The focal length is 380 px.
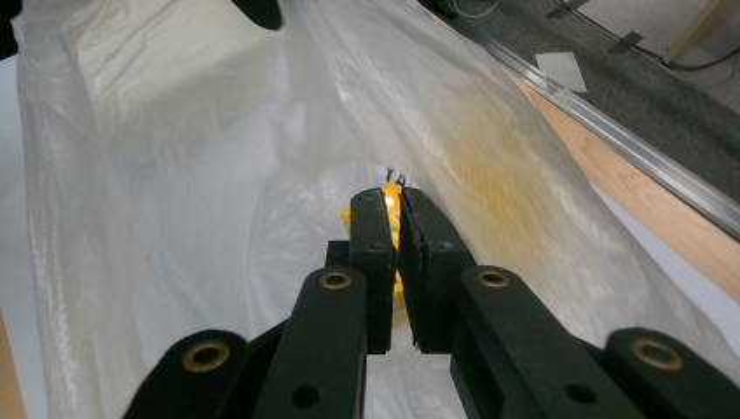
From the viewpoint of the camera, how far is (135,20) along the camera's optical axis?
480 mm

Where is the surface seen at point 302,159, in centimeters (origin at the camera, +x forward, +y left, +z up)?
(38.7, 6.8, 5.0)

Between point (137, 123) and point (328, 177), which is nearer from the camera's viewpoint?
point (328, 177)

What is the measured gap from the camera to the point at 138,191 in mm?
388

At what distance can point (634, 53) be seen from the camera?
4.405 ft

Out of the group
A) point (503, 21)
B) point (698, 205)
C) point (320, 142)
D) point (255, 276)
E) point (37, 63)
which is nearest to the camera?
point (255, 276)

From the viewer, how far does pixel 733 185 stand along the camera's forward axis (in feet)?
3.56

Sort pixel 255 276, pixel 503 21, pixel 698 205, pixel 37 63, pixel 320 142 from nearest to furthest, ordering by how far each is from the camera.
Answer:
pixel 255 276 → pixel 320 142 → pixel 37 63 → pixel 698 205 → pixel 503 21

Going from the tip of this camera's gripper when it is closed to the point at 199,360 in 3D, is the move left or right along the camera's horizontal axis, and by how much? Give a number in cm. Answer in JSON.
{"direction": "left", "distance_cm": 3.4}

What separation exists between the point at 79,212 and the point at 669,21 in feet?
6.15

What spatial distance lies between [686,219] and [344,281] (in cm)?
41.4

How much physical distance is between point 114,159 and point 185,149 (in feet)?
0.27

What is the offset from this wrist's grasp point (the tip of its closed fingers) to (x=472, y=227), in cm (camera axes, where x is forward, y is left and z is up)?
(21.8, -8.1, -1.0)

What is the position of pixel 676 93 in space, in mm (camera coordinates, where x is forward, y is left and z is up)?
(1247, -1017, 383)

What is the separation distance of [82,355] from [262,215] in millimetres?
189

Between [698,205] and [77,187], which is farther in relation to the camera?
[698,205]

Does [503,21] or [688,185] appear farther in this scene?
[503,21]

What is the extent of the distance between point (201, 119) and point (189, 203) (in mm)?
103

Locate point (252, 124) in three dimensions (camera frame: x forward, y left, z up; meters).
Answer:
(0.413, 0.128, 0.092)

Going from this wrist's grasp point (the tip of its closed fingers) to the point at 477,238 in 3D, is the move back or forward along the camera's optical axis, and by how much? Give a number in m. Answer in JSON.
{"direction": "forward", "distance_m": 0.213}

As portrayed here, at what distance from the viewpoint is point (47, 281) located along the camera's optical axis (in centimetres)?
35.2

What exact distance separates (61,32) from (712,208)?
4.867 ft

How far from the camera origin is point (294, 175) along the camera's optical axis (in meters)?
0.38

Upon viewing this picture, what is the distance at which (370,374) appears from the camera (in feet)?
0.95

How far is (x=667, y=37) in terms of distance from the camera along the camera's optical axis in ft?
4.48

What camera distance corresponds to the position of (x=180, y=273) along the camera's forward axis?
0.34 meters

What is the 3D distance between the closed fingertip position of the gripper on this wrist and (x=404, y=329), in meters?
0.21
